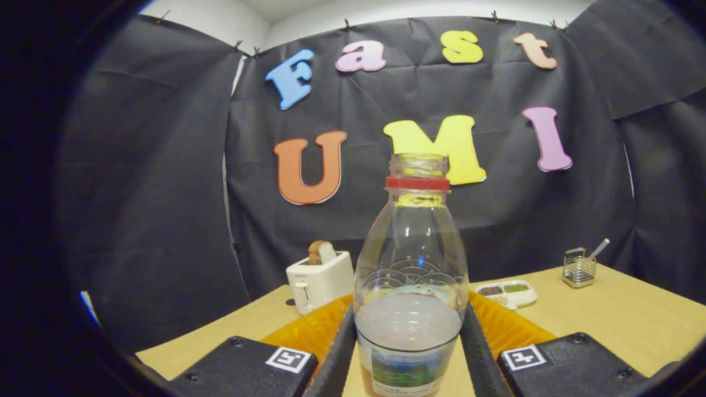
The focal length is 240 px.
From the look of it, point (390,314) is 9.6cm from the camera.
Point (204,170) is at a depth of 93.8cm.
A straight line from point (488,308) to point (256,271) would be 106.2cm long.
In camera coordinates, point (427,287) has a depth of 9.5cm.
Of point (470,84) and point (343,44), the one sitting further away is point (343,44).
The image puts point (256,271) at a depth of 98.1cm.
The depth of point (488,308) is 10.0cm.
